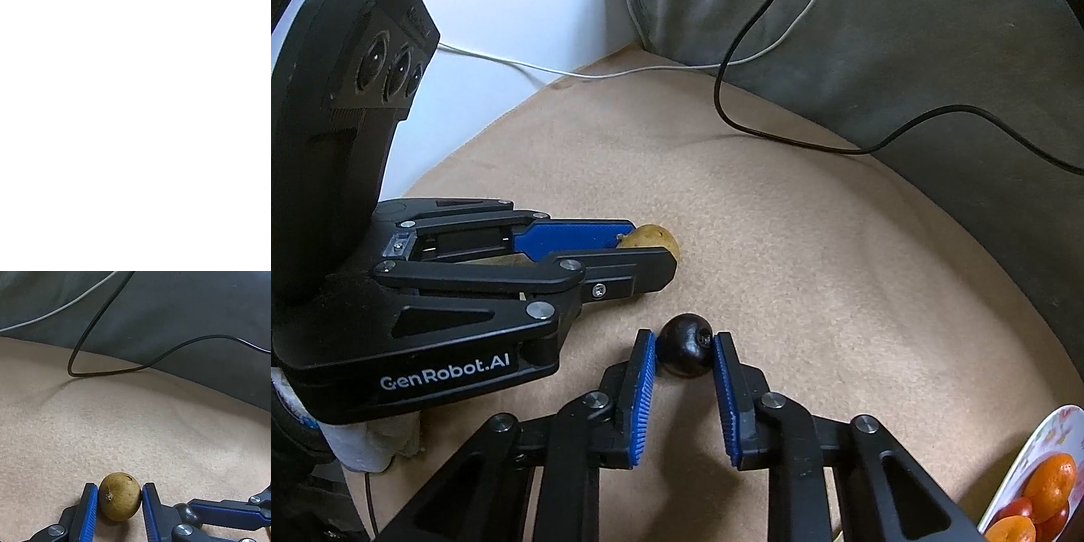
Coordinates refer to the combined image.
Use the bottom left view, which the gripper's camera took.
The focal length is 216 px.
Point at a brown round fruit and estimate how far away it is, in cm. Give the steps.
Location: (120, 497)
Opposite edges: (119, 471), (119, 522)
Apparent size = 522 - 471 = 51 px
Real size ~ 2.9 cm
Depth = focal length * real size / apparent size = 216 * 2.9 / 51 = 12.3 cm
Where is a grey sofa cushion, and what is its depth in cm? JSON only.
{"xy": [89, 271], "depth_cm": 16.1}
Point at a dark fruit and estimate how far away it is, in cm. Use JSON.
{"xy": [186, 512], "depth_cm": 12.4}
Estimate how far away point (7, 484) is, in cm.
11.3
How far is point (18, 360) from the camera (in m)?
0.182
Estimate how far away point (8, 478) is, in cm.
11.6
